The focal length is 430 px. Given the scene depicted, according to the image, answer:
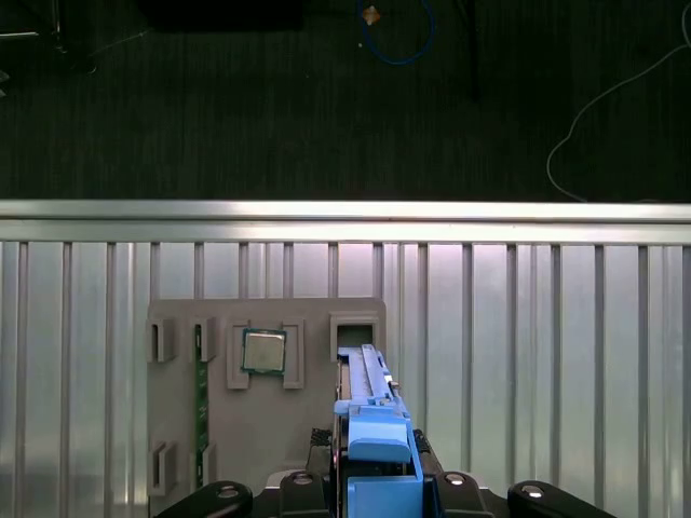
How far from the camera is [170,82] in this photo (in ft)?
3.853

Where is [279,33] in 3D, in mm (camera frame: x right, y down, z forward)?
(-185, -638, 1177)

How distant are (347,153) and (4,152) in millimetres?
954

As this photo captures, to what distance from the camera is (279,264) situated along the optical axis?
377mm

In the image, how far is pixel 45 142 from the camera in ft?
3.862

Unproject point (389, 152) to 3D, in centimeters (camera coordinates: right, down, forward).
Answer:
(12.0, -30.7, 117.8)

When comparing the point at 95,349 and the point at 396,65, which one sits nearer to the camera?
the point at 95,349

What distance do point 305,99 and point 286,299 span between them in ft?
3.098

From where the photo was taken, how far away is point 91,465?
0.373m

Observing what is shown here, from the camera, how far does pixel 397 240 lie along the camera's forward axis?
1.243 feet

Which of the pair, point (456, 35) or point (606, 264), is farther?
point (456, 35)

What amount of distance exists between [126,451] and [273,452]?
0.132 meters

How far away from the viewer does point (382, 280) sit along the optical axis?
0.378 metres

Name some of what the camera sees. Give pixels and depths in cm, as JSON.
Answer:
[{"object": "square silver chip", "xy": [265, 350], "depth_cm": 35.6}, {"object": "thin green circuit strip", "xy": [200, 400], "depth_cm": 35.2}]

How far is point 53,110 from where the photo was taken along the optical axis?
1.177 m

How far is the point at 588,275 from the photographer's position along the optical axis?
0.378m

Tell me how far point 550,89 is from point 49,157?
142.0cm
